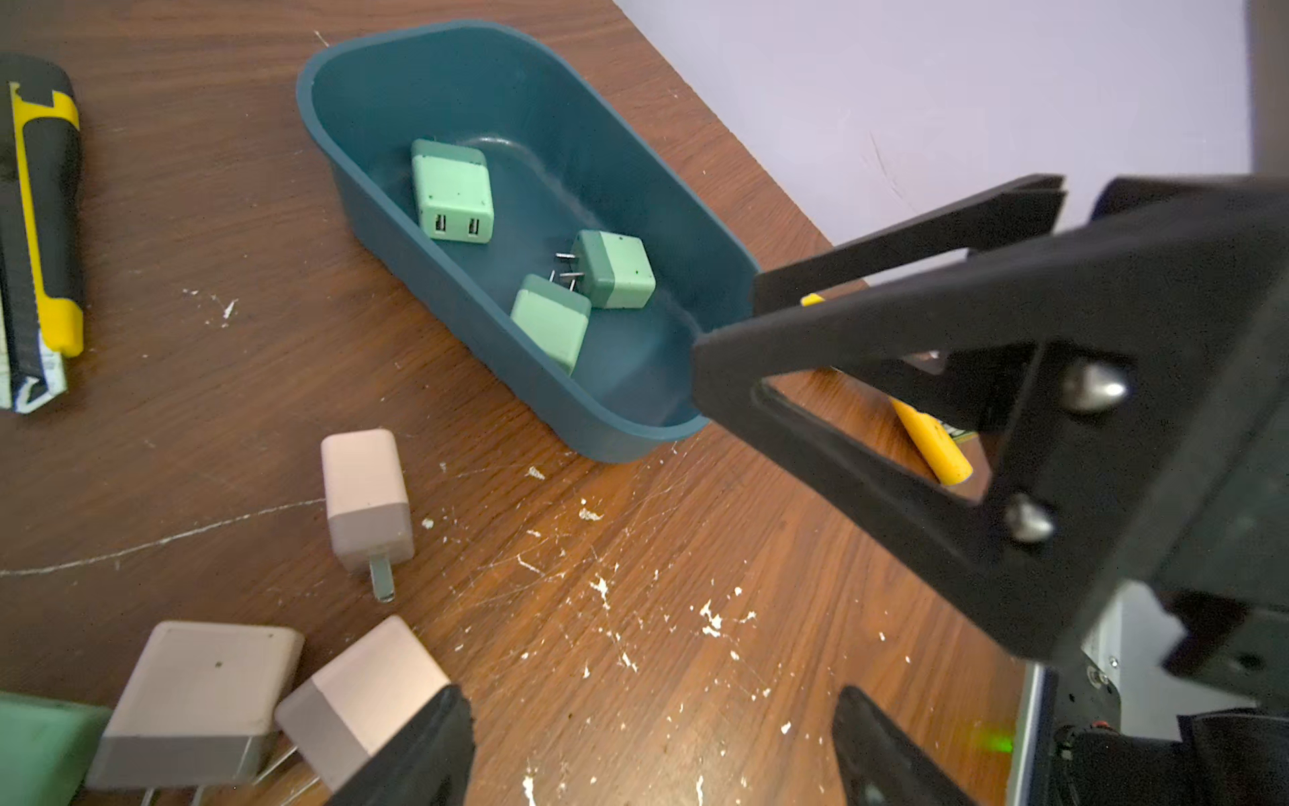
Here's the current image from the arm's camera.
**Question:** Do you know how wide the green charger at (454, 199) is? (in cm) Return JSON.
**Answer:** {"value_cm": 4}

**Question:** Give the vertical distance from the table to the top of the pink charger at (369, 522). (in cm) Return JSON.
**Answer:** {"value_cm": 4}

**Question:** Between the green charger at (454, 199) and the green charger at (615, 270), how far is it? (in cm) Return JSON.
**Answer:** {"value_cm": 10}

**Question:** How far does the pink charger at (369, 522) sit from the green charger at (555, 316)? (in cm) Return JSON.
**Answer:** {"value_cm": 14}

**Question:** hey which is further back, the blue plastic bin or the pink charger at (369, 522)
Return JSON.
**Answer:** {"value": "blue plastic bin"}

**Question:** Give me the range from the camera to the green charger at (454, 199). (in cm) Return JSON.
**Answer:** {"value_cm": 26}

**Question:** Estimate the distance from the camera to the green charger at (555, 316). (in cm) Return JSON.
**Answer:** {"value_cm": 25}

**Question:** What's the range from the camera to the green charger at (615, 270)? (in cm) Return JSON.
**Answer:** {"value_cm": 29}

